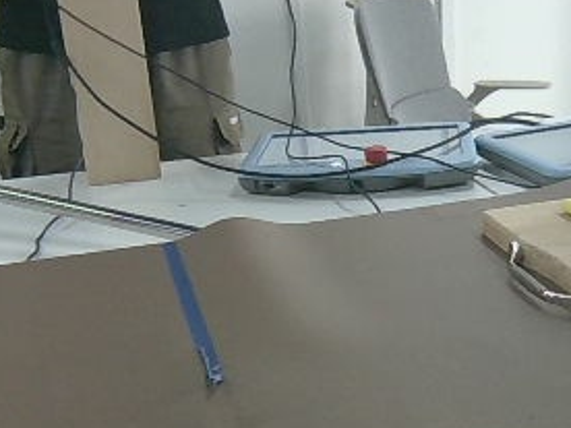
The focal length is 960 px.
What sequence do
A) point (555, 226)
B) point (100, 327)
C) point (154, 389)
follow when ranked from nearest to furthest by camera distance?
point (154, 389) < point (100, 327) < point (555, 226)

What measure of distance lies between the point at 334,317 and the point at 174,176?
780 mm

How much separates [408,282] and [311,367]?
0.417 ft

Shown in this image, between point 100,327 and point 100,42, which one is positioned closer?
point 100,327

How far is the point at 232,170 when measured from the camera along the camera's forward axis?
3.920ft

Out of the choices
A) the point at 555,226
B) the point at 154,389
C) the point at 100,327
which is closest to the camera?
the point at 154,389

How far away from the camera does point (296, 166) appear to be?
120.1 cm

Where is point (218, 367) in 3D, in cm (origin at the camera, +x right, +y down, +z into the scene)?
(-3.6, 8.1, 51.2)

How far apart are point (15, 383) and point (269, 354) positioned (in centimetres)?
13.3

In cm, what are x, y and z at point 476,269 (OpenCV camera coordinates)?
(12.4, 3.5, 61.6)

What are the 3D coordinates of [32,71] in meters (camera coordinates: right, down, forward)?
(-0.399, -0.223, 1.637)

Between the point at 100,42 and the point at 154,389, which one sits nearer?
the point at 154,389

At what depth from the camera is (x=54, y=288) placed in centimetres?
65.0

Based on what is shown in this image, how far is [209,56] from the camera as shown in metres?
1.704

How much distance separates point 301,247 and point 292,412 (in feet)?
0.791

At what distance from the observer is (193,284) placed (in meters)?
0.635

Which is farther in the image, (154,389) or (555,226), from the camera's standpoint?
(555,226)

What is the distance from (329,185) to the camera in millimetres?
1174

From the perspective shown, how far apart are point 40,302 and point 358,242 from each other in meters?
0.218

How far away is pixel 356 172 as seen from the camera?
3.817 ft

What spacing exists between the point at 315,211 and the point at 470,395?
0.672m

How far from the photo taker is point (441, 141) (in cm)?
121.9

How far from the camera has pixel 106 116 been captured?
1.280 meters
